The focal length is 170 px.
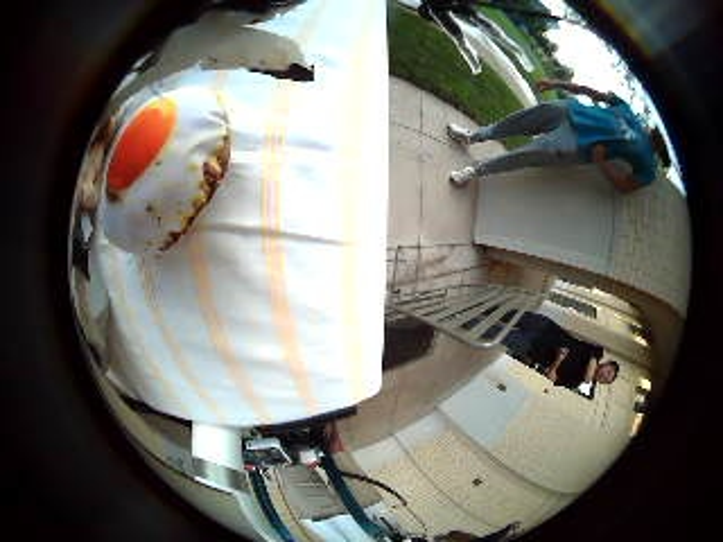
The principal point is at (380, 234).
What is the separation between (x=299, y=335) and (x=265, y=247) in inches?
3.80

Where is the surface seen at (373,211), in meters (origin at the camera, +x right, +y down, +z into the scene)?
(-0.003, -0.041, 0.175)

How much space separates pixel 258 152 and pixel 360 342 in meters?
0.229

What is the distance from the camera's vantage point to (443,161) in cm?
117.7

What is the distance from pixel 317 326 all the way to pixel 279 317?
42 millimetres

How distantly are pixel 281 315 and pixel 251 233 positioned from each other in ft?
0.267

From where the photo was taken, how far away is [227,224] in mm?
111

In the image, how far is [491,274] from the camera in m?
1.812

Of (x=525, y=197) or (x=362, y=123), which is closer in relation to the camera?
(x=362, y=123)

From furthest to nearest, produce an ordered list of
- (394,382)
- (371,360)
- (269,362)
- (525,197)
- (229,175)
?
1. (394,382)
2. (525,197)
3. (371,360)
4. (269,362)
5. (229,175)

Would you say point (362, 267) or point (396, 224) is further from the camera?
point (396, 224)

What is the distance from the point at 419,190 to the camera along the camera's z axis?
111.3 centimetres

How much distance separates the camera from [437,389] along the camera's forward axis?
1892 millimetres

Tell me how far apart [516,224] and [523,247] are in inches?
7.35

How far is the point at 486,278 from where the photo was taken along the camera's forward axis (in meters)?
1.772

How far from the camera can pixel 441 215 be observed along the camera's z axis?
1250 millimetres

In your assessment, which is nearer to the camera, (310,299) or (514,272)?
(310,299)

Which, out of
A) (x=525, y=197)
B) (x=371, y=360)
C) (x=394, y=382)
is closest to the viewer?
(x=371, y=360)

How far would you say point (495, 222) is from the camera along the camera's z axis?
1.257m

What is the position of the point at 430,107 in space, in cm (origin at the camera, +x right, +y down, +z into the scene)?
(42.0, -111.9, 103.6)

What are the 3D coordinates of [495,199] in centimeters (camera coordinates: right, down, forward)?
(101.5, -43.0, 122.2)

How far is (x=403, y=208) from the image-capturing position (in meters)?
1.081

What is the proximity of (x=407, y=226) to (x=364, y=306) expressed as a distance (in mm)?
983
